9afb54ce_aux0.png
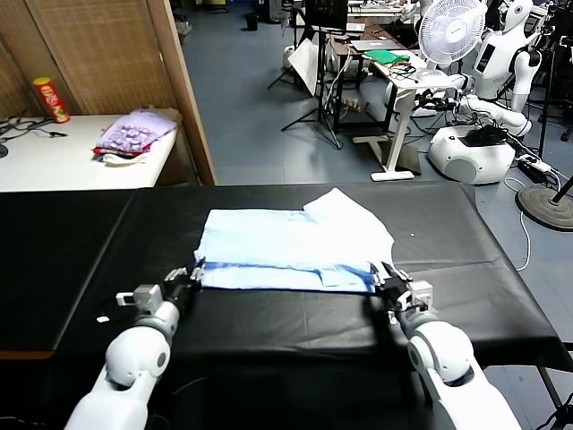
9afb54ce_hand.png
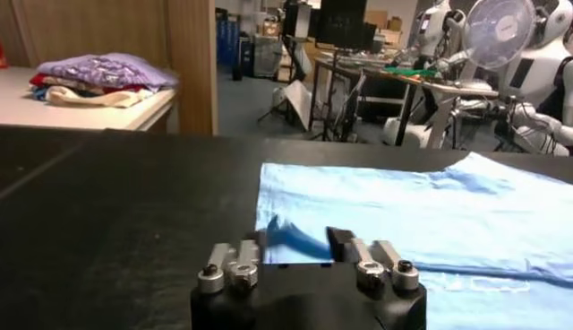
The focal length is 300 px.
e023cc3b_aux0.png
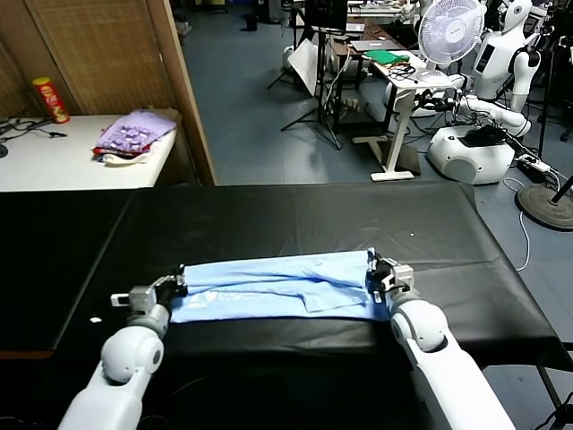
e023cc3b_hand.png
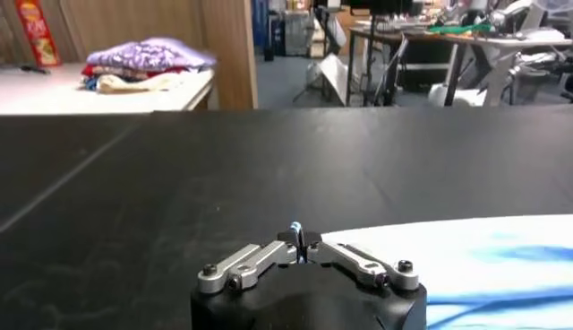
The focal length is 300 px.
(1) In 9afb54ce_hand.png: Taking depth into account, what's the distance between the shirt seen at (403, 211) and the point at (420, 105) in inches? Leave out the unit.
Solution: 114.2
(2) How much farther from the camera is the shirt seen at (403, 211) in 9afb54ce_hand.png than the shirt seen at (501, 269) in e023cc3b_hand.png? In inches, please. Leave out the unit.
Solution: 6.4
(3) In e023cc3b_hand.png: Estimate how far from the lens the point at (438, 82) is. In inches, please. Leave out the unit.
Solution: 143.1
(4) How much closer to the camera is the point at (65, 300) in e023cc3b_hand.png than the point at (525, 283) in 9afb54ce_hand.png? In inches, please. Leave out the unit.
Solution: 3.2
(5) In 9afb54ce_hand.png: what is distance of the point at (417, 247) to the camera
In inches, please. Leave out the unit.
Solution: 12.2
